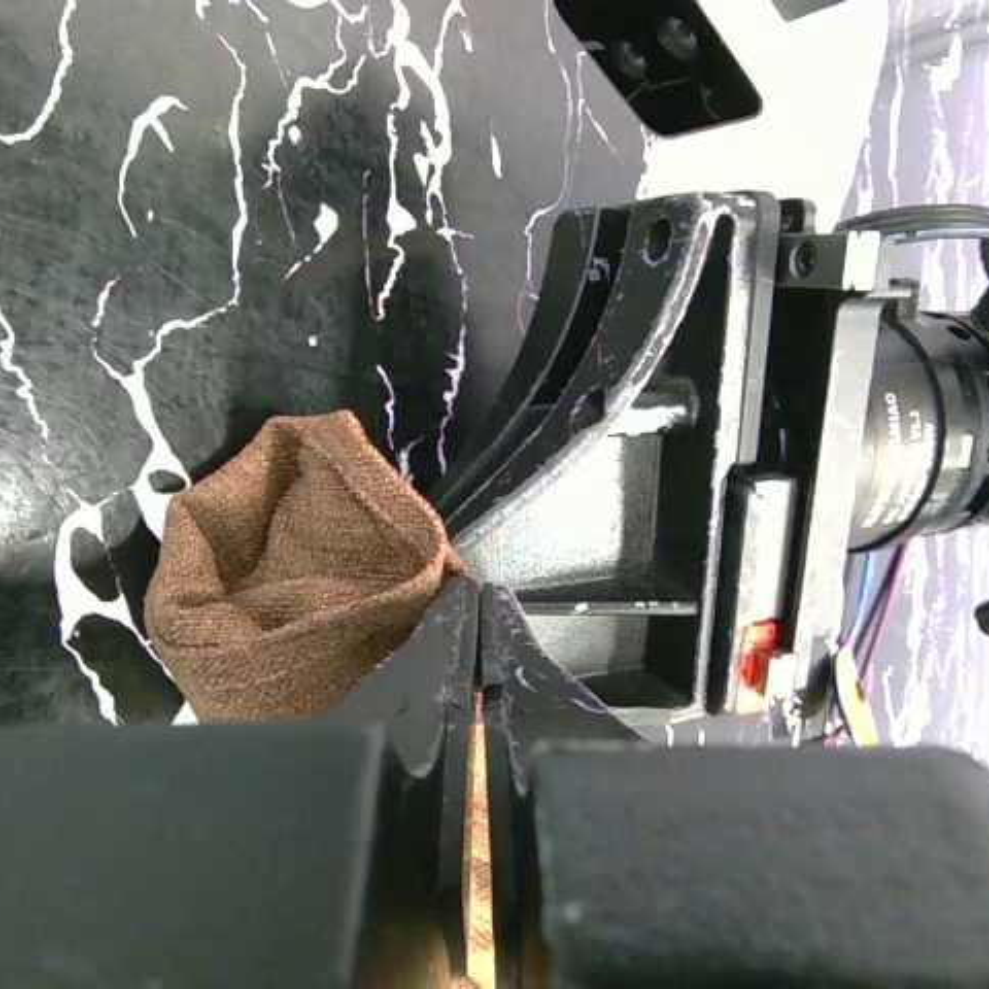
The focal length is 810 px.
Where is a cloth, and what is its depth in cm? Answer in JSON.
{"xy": [301, 561], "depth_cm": 15.0}
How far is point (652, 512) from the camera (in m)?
0.162
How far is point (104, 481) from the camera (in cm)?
14.2
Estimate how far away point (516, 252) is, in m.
0.216
